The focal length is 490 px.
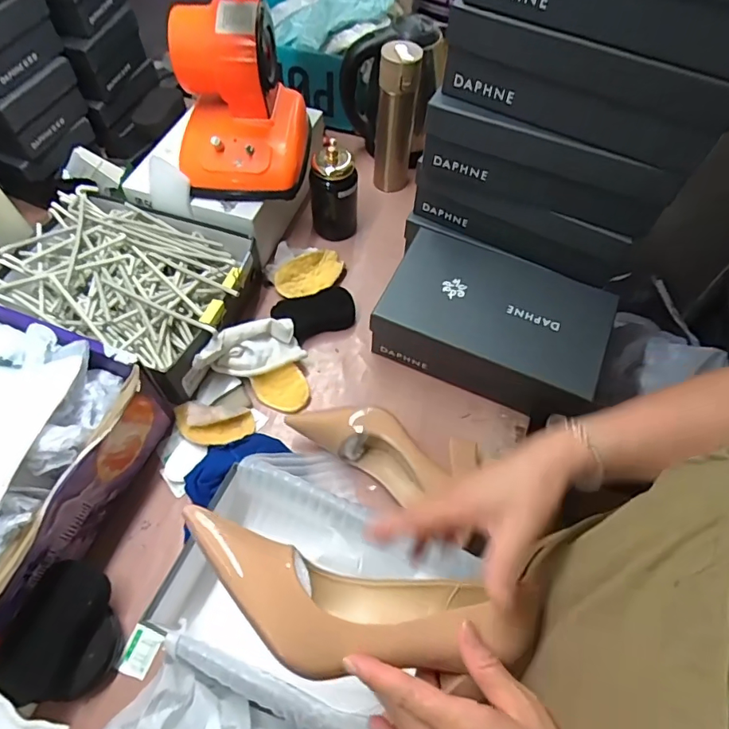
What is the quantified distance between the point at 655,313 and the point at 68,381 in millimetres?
972

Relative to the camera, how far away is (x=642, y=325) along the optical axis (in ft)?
2.948

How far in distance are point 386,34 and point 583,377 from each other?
0.627 metres

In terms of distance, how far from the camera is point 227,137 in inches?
27.64

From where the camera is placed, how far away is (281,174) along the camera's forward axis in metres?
0.710

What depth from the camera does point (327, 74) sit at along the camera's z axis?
0.908m

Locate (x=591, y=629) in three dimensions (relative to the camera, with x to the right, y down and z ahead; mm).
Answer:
(134, 156, 288)

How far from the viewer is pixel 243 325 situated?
0.674 metres

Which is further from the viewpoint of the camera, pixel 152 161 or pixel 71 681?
pixel 152 161

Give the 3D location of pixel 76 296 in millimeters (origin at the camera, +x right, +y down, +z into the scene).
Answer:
(-402, -95, 676)

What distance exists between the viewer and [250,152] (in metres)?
0.701

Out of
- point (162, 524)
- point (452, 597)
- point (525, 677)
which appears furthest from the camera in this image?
point (162, 524)

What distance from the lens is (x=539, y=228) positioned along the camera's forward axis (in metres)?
0.652

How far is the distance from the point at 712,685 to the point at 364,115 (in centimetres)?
93.1

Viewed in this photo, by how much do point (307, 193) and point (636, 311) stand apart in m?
0.660

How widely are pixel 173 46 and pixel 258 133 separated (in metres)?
0.147

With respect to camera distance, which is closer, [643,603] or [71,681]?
[643,603]

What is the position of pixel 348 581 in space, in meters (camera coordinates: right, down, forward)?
(-0.012, 0.172, 0.386)

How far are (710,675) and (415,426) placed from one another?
0.476 m

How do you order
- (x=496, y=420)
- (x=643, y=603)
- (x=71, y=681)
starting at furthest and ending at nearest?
(x=496, y=420) > (x=71, y=681) > (x=643, y=603)

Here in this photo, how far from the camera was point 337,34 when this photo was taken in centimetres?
87.0

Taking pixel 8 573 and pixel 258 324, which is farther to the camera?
pixel 258 324

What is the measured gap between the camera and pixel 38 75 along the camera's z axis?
0.764 m
